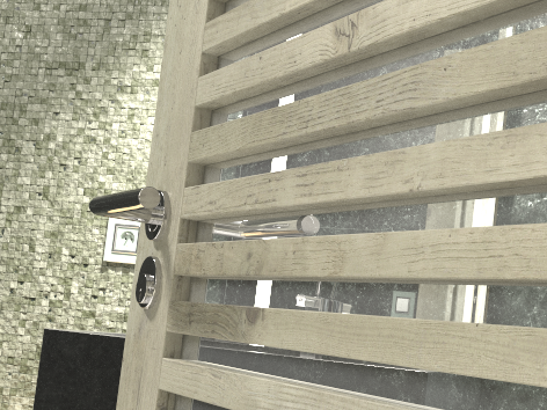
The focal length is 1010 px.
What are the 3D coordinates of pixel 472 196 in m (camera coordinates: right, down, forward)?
(0.14, -0.01, 0.72)

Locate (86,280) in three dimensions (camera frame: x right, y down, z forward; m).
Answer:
(-0.49, 0.20, 2.81)

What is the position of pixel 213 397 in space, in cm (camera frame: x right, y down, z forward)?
(-6, 19, 103)

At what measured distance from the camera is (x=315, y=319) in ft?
2.84

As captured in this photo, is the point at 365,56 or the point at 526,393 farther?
the point at 365,56

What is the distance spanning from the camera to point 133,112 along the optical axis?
283 centimetres

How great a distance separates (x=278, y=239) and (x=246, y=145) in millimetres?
143

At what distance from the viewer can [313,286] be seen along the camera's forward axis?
36.4 inches

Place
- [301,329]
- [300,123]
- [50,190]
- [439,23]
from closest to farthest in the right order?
[439,23] < [301,329] < [300,123] < [50,190]

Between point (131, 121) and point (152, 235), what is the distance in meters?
1.61

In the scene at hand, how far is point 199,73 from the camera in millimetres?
1223

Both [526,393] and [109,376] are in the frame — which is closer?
[526,393]

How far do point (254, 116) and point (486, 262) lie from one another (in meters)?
0.44

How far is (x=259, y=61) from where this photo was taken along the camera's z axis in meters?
1.07

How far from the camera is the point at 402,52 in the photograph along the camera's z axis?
0.85 m

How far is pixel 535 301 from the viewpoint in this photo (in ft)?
2.10

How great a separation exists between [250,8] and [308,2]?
14cm

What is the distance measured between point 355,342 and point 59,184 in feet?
7.15

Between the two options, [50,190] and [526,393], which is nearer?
[526,393]

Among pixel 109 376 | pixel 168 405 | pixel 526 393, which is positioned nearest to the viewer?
pixel 526 393

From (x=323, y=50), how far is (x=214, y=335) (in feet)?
1.05

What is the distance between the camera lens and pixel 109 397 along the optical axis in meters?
2.04

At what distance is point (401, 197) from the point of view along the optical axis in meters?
0.80
